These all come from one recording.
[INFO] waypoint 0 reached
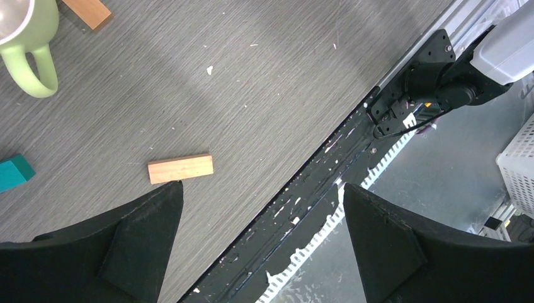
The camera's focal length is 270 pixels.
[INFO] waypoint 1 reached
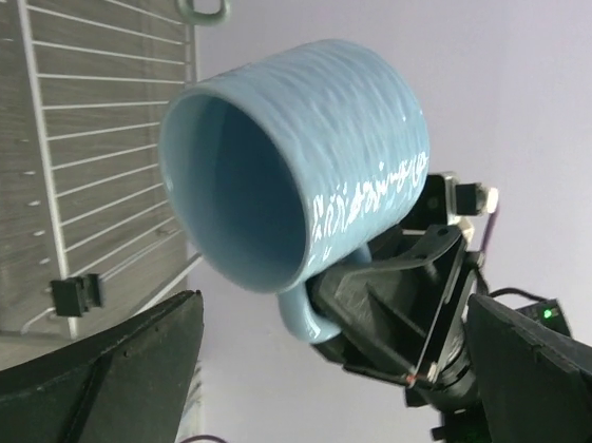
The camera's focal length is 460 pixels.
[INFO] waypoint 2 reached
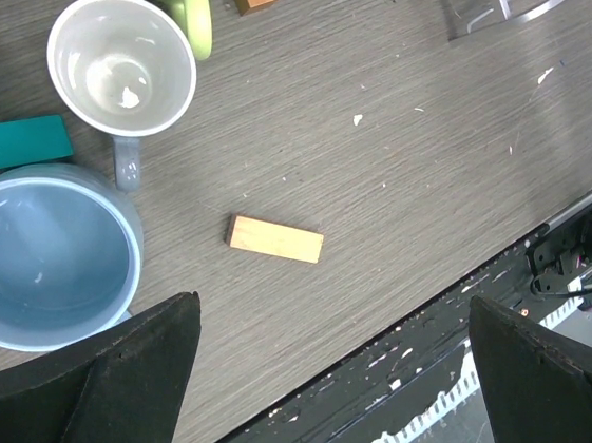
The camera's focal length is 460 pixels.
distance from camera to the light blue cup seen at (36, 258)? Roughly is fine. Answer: Relative to the camera, the light blue cup seen at (36, 258) sits at a depth of 293 mm.
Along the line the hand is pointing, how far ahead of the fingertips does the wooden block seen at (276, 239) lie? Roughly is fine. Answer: The wooden block seen at (276, 239) lies ahead of the gripper tips, along the gripper axis, by 153 mm.
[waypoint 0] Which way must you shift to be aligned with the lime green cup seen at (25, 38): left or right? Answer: The lime green cup seen at (25, 38) lies to the gripper's left.
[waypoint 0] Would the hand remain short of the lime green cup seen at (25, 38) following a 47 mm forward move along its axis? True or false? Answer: True.
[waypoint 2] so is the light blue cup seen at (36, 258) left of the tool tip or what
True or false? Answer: True.
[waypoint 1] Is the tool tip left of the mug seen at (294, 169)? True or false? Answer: False.
